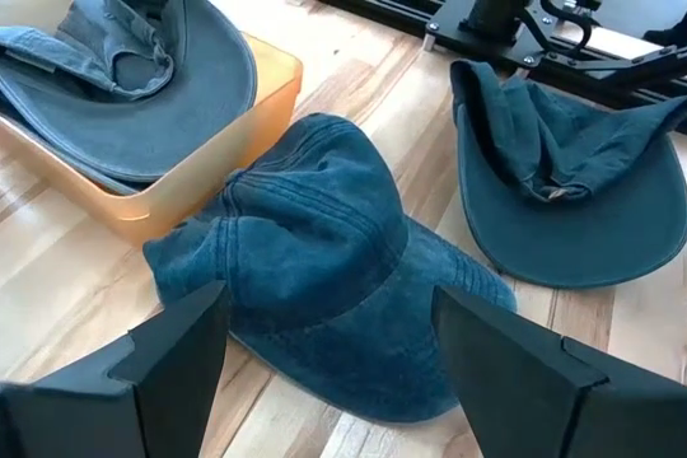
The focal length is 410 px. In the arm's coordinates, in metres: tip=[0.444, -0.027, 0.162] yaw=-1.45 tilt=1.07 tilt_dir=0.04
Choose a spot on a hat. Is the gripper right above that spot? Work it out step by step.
Hat: pixel (330, 265)
Going straight down, the gripper lands at: (282, 452)
Gap right in the image ≈ 0.017 m
Gap up in the image ≈ 0.076 m
Image right, in the arm's axes = (cos(yaw), sin(yaw)) = (cos(-1.45), sin(-1.45)) = (0.121, -0.993)
Image up, in the arm's axes = (-sin(yaw), cos(yaw)) = (0.993, 0.121)
Move = gap right × image right + gap up × image up = 0.017 × (0.121, -0.993) + 0.076 × (0.993, 0.121) = (0.078, -0.008) m
New position = tip + move = (0.444, -0.027) + (0.078, -0.008) = (0.522, -0.035) m
Length of the move = √(0.078² + (-0.008)²) = 0.078 m
Lined up (within 0.02 m)? 0.078 ≥ 0.02, so no
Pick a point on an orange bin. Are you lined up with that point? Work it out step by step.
Orange bin: pixel (140, 215)
Going straight down, the gripper lands at: (282, 452)
Gap right in the image ≈ -0.096 m
Gap up in the image ≈ 0.116 m
Image right, in the arm's axes = (cos(yaw), sin(yaw)) = (cos(-1.45), sin(-1.45)) = (0.121, -0.993)
Image up, in the arm's axes = (-sin(yaw), cos(yaw)) = (0.993, 0.121)
Move = gap right × image right + gap up × image up = -0.096 × (0.121, -0.993) + 0.116 × (0.993, 0.121) = (0.104, 0.109) m
New position = tip + move = (0.444, -0.027) + (0.104, 0.109) = (0.548, 0.082) m
Length of the move = √(0.104² + 0.109²) = 0.151 m
Lined up (within 0.02 m)? 0.151 ≥ 0.02, so no
